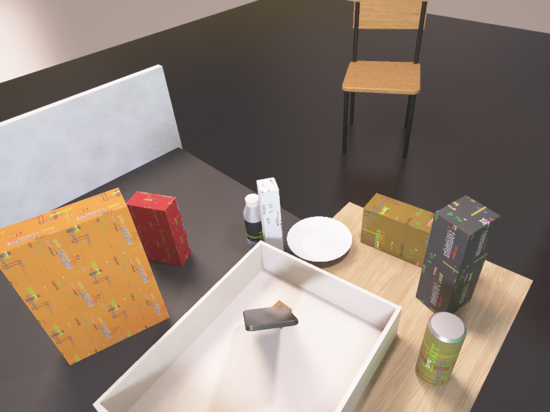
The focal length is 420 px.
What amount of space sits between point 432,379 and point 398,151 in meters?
2.215

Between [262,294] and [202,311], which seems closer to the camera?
[202,311]

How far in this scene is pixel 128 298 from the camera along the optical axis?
2.393 ft

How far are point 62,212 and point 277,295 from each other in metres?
0.414

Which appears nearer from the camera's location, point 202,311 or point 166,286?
point 202,311

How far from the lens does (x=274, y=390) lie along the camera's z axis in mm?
678

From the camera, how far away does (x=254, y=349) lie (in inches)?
29.04

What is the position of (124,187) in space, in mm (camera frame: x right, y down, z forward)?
(-414, -50, 1154)

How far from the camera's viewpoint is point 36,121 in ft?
3.217

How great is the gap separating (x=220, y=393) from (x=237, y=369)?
4.8 cm

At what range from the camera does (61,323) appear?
2.248 ft

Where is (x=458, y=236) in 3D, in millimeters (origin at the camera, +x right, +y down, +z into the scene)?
(282, 47, 642)

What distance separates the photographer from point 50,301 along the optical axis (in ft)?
2.137

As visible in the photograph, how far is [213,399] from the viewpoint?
2.206ft

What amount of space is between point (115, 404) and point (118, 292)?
0.174 meters

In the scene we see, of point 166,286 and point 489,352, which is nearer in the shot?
point 489,352

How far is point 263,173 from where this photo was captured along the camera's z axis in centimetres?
261.6
